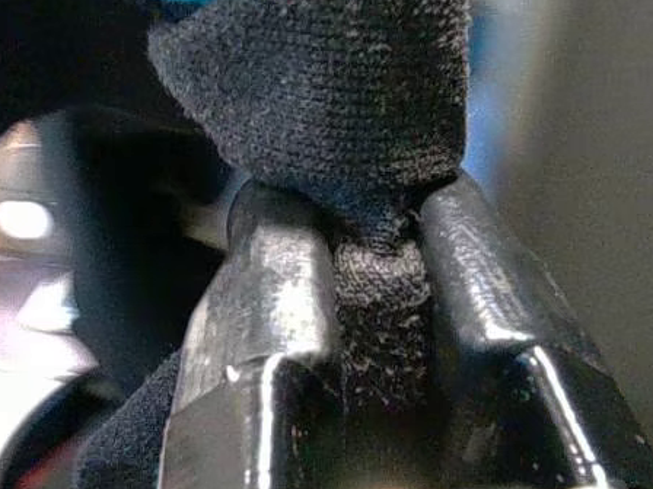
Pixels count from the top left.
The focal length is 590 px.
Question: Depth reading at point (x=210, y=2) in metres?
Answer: 0.066 metres

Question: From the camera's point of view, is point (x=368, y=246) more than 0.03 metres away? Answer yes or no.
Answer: yes

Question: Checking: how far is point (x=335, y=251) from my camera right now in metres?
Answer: 0.072 metres

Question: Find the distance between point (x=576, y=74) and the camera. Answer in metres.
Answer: 0.130 metres

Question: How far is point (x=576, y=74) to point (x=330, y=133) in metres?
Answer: 0.087 metres

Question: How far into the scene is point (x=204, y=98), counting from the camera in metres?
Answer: 0.073 metres

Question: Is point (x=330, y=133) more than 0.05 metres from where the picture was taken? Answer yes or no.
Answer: yes

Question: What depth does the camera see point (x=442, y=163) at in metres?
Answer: 0.076 metres

